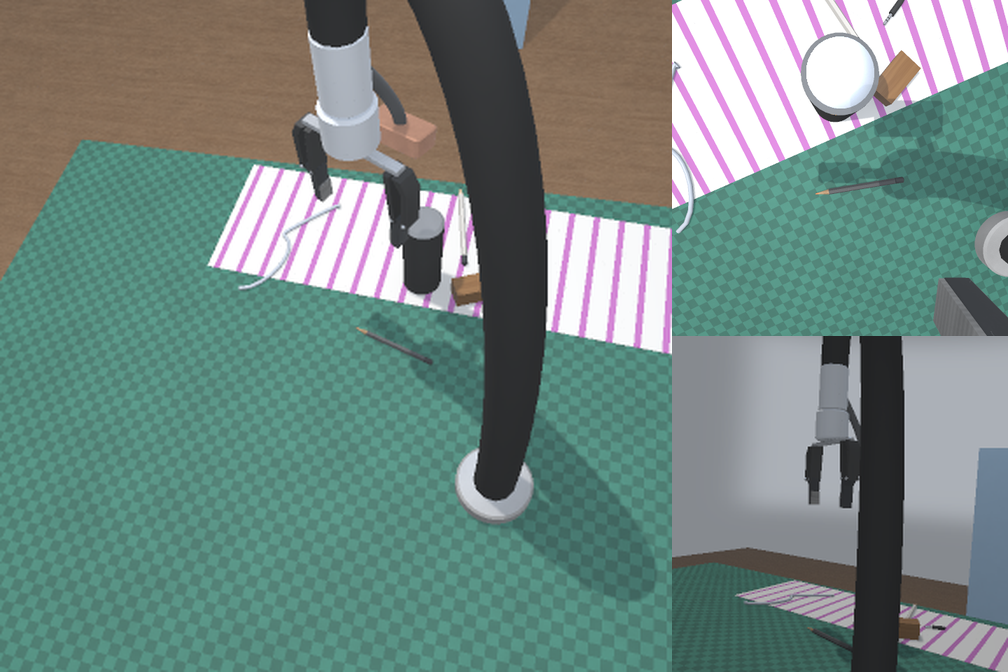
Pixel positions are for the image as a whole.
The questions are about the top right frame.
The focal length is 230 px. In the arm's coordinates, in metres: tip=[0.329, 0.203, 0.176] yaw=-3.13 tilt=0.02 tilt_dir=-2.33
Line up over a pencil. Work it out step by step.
Pencil: at (863, 185)
Spot straight below the gripper: (819, 176)
Error right in the picture ≈ 0.056 m
Error up in the picture ≈ -0.011 m
Picture right, in the arm's axes = (cos(yaw), sin(yaw)) = (cos(-3.13), sin(-3.13)) = (-1.000, -0.012)
Picture up, in the arm's axes = (-sin(yaw), cos(yaw)) = (0.012, -1.000)
Move = error right * picture right + error up * picture up = 0.056 * (-1.000, -0.012) + (-0.011) * (0.012, -1.000) = (-0.056, 0.010) m
New position = tip + move = (0.329, 0.203) + (-0.056, 0.010) = (0.273, 0.213) m
Length of the move = sqrt((-0.056)^2 + 0.010^2) = 0.057 m
Lined up before moving (within 0.02 m)? 0.057 >= 0.02, so no
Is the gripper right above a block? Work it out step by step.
Block: at (895, 78)
Spot straight below the gripper: (819, 176)
Error right in the picture ≈ 0.082 m
Error up in the picture ≈ 0.119 m
Picture right, in the arm's axes = (cos(yaw), sin(yaw)) = (cos(-3.13), sin(-3.13)) = (-1.000, -0.012)
Picture up, in the arm's axes = (-sin(yaw), cos(yaw)) = (0.012, -1.000)
Move = error right * picture right + error up * picture up = 0.082 * (-1.000, -0.012) + 0.119 * (0.012, -1.000) = (-0.081, -0.120) m
New position = tip + move = (0.329, 0.203) + (-0.081, -0.120) = (0.248, 0.083) m
Length of the move = sqrt((-0.081)^2 + (-0.120)^2) = 0.145 m
Lined up (within 0.02 m)? 0.145 >= 0.02, so no
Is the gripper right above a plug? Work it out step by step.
Plug: at (894, 10)
Spot straight below the gripper: (819, 176)
Error right in the picture ≈ 0.080 m
Error up in the picture ≈ 0.198 m
Picture right, in the arm's axes = (cos(yaw), sin(yaw)) = (cos(-3.13), sin(-3.13)) = (-1.000, -0.012)
Picture up, in the arm's axes = (-sin(yaw), cos(yaw)) = (0.012, -1.000)
Move = error right * picture right + error up * picture up = 0.080 * (-1.000, -0.012) + 0.198 * (0.012, -1.000) = (-0.078, -0.199) m
New position = tip + move = (0.329, 0.203) + (-0.078, -0.199) = (0.251, 0.004) m
Length of the move = sqrt((-0.078)^2 + (-0.199)^2) = 0.214 m
Lined up (within 0.02 m)? 0.214 >= 0.02, so no
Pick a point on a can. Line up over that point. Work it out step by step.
Can: at (839, 76)
Spot straight below the gripper: (819, 176)
Error right in the picture ≈ 0.015 m
Error up in the picture ≈ 0.094 m
Picture right, in the arm's axes = (cos(yaw), sin(yaw)) = (cos(-3.13), sin(-3.13)) = (-1.000, -0.012)
Picture up, in the arm's axes = (-sin(yaw), cos(yaw)) = (0.012, -1.000)
Move = error right * picture right + error up * picture up = 0.015 * (-1.000, -0.012) + 0.094 * (0.012, -1.000) = (-0.014, -0.094) m
New position = tip + move = (0.329, 0.203) + (-0.014, -0.094) = (0.315, 0.109) m
Length of the move = sqrt((-0.014)^2 + (-0.094)^2) = 0.095 m
Lined up before moving (within 0.02 m)? 0.095 >= 0.02, so no
